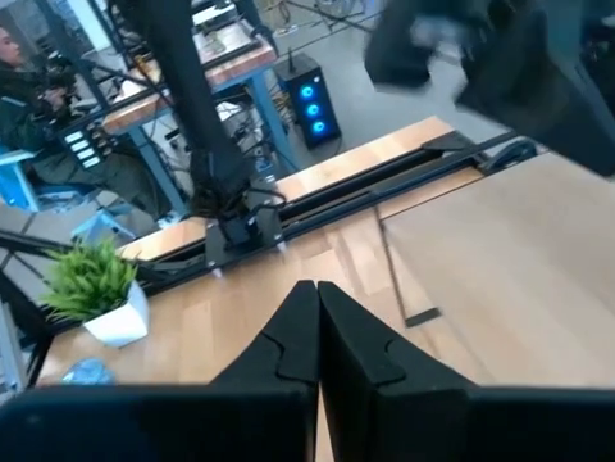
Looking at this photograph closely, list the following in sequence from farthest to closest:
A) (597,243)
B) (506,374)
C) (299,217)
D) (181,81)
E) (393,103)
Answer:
(393,103), (299,217), (181,81), (597,243), (506,374)

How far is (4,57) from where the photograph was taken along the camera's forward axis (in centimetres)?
176.5

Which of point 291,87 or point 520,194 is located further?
point 291,87

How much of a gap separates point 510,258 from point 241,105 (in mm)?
3111

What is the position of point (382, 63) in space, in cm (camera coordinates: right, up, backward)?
(3.7, 8.3, -20.7)

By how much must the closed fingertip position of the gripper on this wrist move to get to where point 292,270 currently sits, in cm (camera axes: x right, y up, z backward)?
(-2.5, -3.7, -47.8)

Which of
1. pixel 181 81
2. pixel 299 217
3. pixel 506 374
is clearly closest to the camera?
pixel 506 374

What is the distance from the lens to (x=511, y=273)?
0.287m

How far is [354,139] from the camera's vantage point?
2620 mm

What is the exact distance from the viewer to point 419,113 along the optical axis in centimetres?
261.8

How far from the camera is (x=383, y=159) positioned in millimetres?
730

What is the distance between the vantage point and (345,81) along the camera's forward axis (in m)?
3.430

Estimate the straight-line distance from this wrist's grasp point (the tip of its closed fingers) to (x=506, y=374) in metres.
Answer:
0.177

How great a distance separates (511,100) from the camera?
0.691 ft

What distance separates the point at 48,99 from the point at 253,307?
1.743 m

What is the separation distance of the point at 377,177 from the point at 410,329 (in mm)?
291

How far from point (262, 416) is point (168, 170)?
197.2 centimetres

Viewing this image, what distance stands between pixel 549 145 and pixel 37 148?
225.4cm

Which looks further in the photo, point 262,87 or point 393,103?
point 393,103

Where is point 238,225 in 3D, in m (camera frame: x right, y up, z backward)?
(-0.103, 0.009, -0.617)

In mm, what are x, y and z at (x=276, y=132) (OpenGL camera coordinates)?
(-156, 477, -2015)

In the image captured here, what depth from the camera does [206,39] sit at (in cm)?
214.0

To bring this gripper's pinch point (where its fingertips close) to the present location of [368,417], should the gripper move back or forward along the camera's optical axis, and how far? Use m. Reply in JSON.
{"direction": "back", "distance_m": 0.045}

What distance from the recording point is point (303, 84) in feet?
8.176

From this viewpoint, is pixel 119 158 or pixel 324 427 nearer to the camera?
pixel 324 427

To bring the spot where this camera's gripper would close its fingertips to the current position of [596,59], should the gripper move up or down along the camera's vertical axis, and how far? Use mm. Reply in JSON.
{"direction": "up", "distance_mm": 106}

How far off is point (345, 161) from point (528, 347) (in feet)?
1.846
